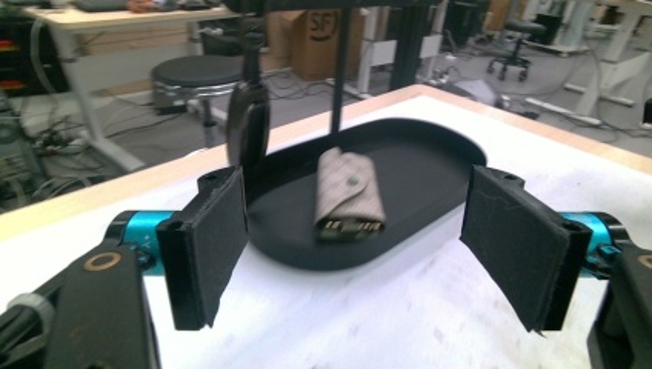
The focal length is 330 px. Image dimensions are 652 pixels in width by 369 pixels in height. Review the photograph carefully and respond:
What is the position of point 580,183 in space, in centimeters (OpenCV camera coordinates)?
(30.6, -0.1, 39.9)

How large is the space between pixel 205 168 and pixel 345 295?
225mm

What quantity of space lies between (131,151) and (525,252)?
1823 millimetres

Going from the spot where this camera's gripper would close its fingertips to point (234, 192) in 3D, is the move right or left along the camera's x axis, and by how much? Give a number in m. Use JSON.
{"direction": "left", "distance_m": 0.035}

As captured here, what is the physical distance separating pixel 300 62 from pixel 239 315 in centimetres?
269.2

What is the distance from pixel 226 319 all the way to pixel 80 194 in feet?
0.725

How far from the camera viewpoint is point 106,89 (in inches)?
82.39

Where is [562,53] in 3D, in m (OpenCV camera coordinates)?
(2.769, -1.547, 3.887)

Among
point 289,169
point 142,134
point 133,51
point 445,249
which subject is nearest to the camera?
point 445,249

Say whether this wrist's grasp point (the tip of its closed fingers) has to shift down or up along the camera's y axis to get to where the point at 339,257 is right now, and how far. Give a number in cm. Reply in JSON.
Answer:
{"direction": "down", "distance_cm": 4.9}

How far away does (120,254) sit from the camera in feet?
0.215

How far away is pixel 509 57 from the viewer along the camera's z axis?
10.935 ft

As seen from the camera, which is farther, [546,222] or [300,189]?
[300,189]

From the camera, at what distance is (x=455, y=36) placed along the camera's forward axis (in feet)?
12.519

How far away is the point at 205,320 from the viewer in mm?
75

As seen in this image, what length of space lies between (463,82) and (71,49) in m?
1.978

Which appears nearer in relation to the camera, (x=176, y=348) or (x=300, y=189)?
(x=176, y=348)

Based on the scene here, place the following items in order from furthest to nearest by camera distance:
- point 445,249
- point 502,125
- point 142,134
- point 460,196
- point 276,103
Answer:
point 276,103
point 142,134
point 502,125
point 460,196
point 445,249

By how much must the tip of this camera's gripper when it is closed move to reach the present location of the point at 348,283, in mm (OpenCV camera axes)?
(7, 69, 144)

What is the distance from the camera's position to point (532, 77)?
3.250m

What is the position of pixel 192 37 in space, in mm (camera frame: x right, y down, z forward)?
(-682, -753, 1699)

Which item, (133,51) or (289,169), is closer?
(289,169)

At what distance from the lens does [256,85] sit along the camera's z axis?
0.268 meters

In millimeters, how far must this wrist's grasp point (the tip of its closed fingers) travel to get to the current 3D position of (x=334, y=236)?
181

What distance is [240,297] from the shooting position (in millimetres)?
242

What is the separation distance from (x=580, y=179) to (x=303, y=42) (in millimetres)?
2471

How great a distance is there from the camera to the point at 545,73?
3.416 metres
